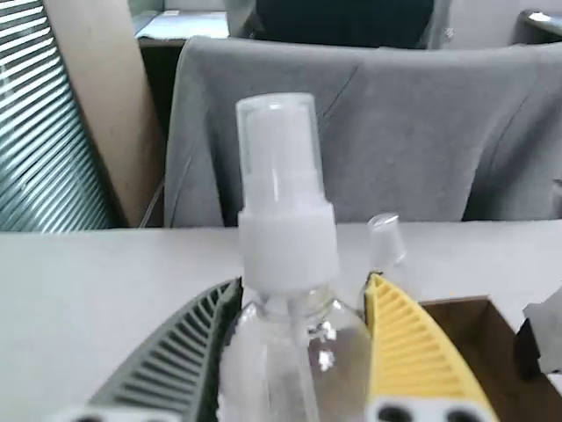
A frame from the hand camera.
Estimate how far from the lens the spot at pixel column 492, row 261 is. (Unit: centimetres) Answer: 42.7
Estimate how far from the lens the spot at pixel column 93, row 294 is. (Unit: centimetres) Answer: 40.0
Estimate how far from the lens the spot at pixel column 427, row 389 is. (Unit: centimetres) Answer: 7.9
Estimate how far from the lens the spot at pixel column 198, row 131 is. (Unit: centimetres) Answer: 45.0
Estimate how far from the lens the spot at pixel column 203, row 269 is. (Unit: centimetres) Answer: 42.1
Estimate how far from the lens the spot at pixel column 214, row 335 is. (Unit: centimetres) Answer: 9.8
